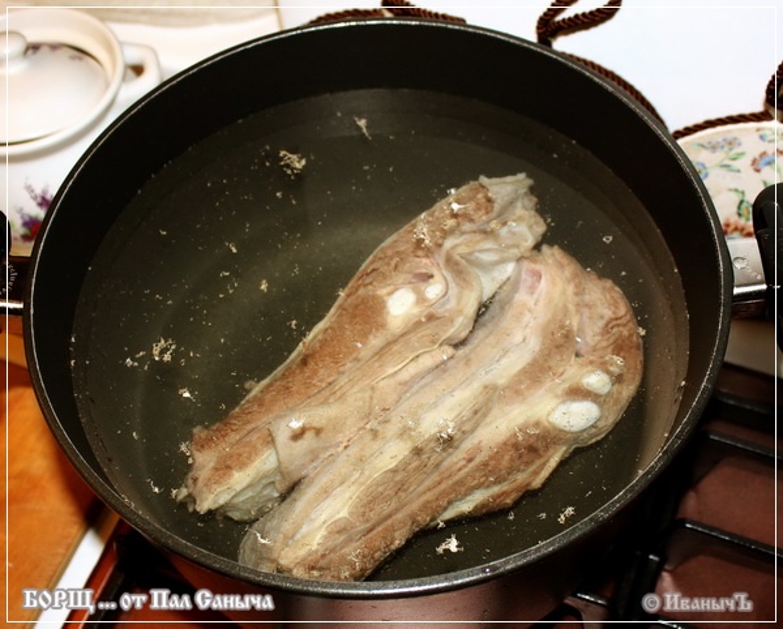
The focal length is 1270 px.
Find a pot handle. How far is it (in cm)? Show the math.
Pixel: (758, 259)
Opposite edges: (752, 316), (769, 185)
Size in the image = sqrt((769 - 752)^2 + (316 - 185)^2) = 132 px
Actual size: about 4.5 cm
Distance from the camera = focal length * actual size / size in the image = 1270 * 4.5 / 132 = 43.3 cm
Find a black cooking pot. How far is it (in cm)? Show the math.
Pixel: (285, 244)
Opposite edges: (29, 296), (723, 239)
Size in the image = sqrt((723 - 29)^2 + (296 - 239)^2) = 696 px
Actual size: about 27.8 cm
Distance from the camera = focal length * actual size / size in the image = 1270 * 27.8 / 696 = 50.7 cm
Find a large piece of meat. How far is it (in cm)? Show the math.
Pixel: (466, 427)
Opposite edges: (259, 568), (627, 306)
Size in the image = sqrt((627 - 259)^2 + (568 - 306)^2) = 452 px
Actual size: about 16.2 cm
Distance from the camera = focal length * actual size / size in the image = 1270 * 16.2 / 452 = 45.5 cm
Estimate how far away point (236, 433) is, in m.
0.46
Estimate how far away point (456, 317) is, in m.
0.47
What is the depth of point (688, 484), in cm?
50.7
